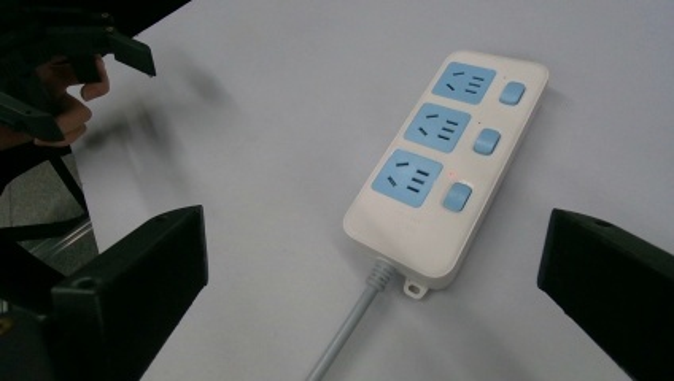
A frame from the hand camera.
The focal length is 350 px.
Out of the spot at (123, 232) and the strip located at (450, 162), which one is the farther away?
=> spot at (123, 232)
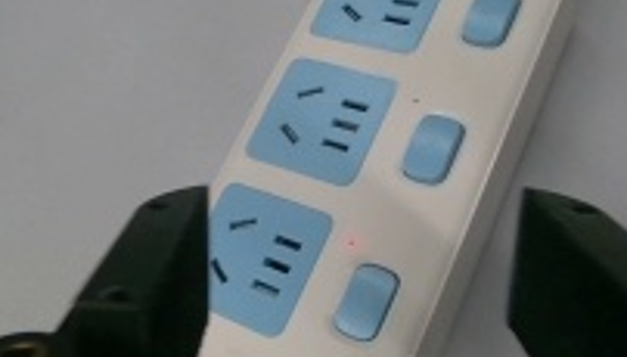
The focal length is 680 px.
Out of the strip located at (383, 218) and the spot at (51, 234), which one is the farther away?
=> spot at (51, 234)
